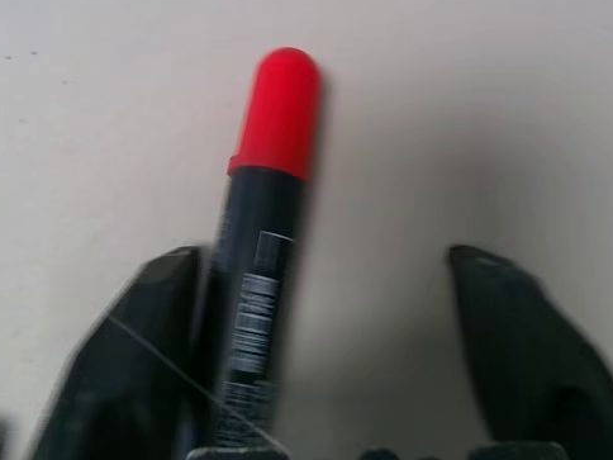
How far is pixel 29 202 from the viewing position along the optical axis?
128 mm

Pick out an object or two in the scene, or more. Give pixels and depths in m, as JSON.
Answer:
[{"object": "marker", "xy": [269, 224], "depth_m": 0.123}]

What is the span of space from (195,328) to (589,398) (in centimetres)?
7.8

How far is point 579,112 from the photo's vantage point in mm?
135

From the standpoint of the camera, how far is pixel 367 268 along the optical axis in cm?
12.8

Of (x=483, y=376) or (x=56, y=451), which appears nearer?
(x=56, y=451)

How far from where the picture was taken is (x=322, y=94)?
13.7 cm

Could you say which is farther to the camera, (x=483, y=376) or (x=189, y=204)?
(x=189, y=204)

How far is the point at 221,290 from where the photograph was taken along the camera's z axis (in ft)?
0.385

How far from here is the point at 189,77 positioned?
0.135 meters

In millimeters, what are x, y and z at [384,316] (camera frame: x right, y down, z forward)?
(19, 22, 126)

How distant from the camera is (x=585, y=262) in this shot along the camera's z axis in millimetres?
127

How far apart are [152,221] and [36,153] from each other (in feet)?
0.124

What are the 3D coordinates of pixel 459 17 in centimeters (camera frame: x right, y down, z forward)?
(4.2, -5.9, 14.0)

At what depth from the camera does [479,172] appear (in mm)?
132

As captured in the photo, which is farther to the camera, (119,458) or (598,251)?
(598,251)

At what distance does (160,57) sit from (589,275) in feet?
0.414

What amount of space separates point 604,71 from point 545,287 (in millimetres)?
62
